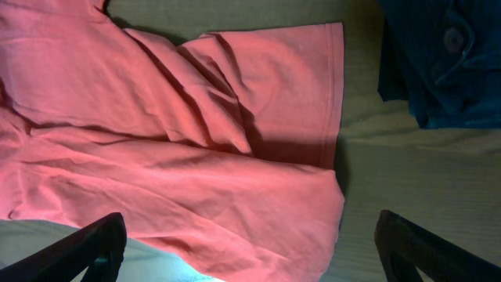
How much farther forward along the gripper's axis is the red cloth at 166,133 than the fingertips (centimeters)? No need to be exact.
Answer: 23 cm
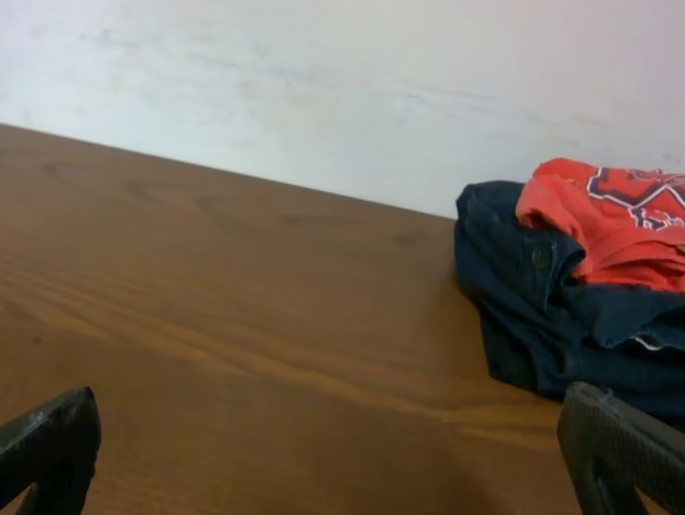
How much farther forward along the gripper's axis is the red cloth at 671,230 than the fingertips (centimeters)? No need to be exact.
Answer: 26 cm
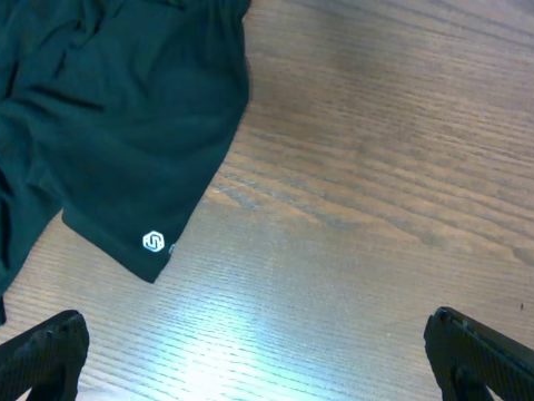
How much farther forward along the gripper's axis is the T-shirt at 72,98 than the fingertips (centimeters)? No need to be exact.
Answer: 26 cm
